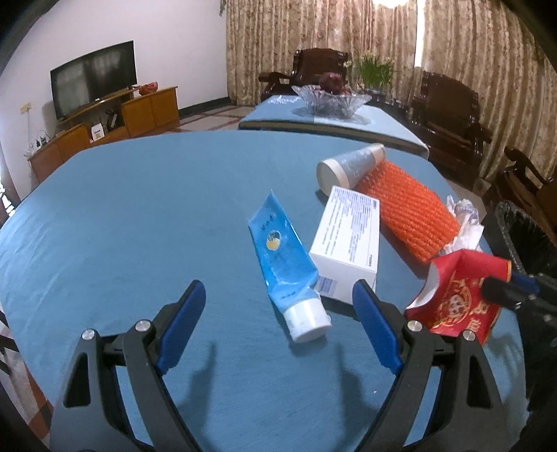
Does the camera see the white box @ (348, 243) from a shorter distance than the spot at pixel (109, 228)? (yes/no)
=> yes
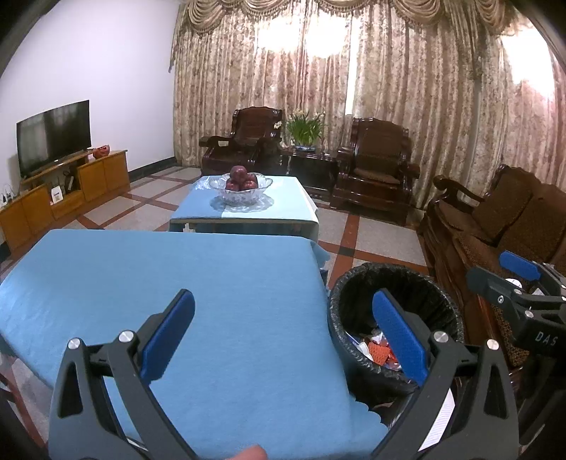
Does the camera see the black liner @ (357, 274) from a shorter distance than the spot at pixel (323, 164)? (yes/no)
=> yes
